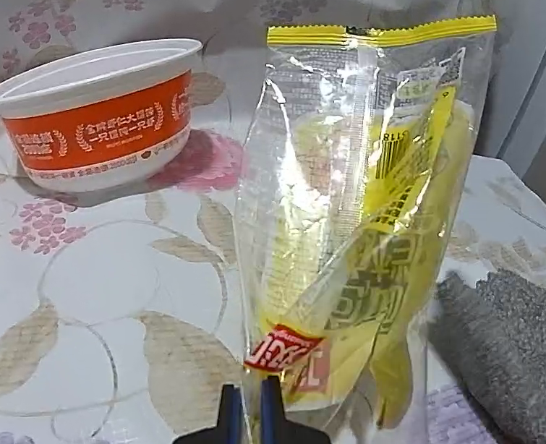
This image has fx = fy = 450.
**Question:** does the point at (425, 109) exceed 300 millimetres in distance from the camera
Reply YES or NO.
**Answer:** NO

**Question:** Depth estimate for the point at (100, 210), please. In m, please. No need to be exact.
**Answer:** 0.25

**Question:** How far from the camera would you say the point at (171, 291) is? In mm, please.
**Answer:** 213

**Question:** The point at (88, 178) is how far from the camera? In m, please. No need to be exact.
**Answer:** 0.25

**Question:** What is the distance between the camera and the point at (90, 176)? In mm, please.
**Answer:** 246

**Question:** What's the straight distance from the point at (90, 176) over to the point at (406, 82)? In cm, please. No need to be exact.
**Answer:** 18

